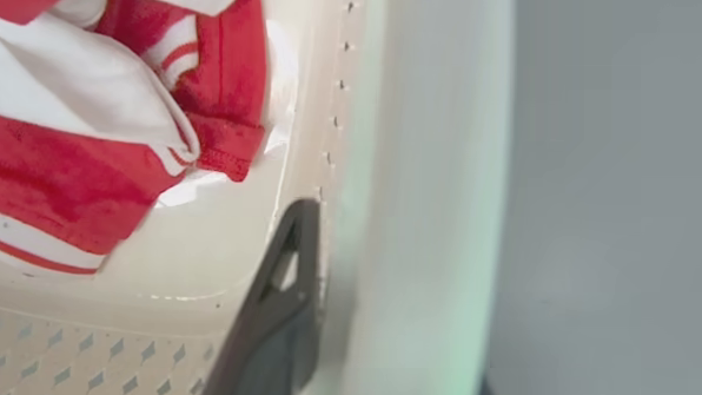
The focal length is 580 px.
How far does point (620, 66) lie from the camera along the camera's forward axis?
0.315 metres

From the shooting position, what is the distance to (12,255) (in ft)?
0.738

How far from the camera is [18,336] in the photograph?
22.5cm

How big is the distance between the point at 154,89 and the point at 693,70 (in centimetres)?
27.6

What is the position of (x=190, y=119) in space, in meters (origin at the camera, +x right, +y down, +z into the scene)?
(-0.059, -0.028, 0.210)

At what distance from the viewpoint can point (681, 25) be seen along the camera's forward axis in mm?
308

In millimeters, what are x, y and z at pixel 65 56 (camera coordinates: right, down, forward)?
(-86, -42, 170)

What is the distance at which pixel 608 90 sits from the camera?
31.4 cm

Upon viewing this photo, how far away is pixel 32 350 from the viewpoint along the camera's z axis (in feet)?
0.727

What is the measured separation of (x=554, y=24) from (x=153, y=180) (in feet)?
0.736

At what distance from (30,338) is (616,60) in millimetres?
312

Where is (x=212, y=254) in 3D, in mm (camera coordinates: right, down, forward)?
(-58, 23, 241)

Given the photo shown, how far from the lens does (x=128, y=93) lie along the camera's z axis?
0.609 ft

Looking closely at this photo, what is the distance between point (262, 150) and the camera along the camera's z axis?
0.755ft

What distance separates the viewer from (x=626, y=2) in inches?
12.11

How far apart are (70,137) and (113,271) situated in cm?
6.2

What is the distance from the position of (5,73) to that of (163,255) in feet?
0.319

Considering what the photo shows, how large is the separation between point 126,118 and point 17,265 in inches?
3.55
